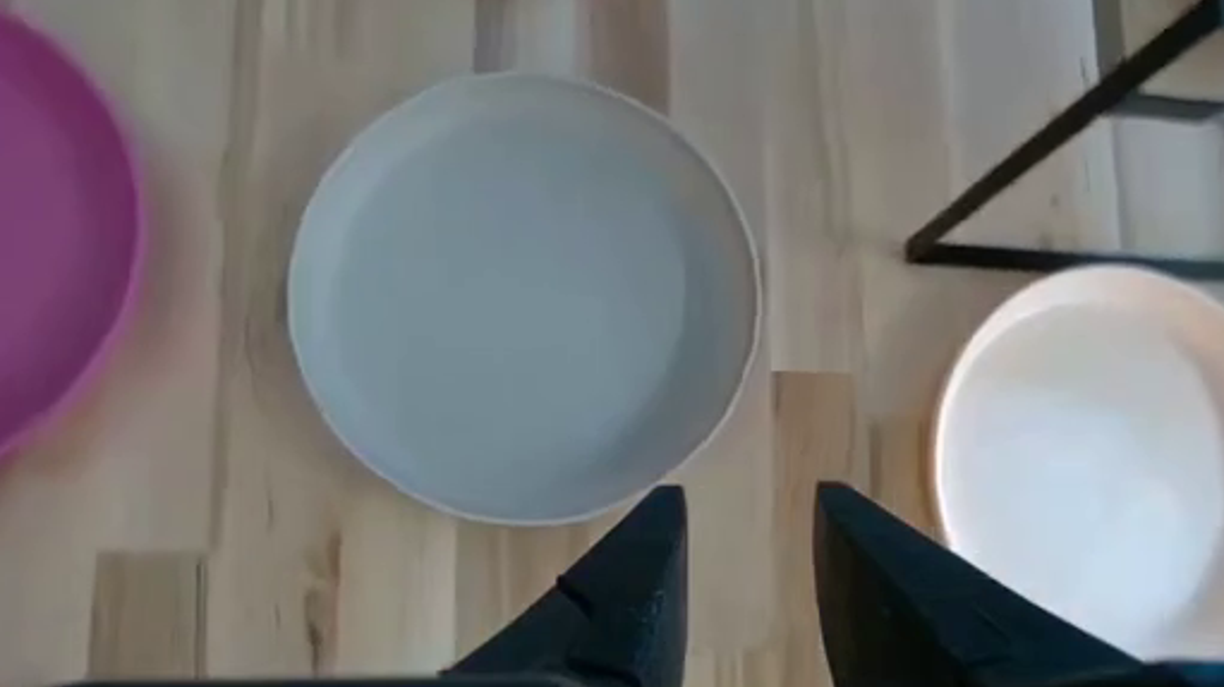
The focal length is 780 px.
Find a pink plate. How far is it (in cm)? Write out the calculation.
Pixel: (20, 178)
Edges: (21, 25), (21, 439)
Span in pixels = 439 − 25 = 414 px
True span ≈ 15.9 cm
Distance = focal length × true span / span in pixels = 780 × 15.9 / 414 = 30.0 cm
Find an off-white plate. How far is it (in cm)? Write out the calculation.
Pixel: (525, 295)
Edges: (359, 136), (684, 461)
Span in pixels = √((684 − 359)² + (461 − 136)²) = 460 px
True span ≈ 18.7 cm
Distance = focal length × true span / span in pixels = 780 × 18.7 / 460 = 31.7 cm
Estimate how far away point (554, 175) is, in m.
0.339
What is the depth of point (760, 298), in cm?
33.4
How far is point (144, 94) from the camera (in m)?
0.318
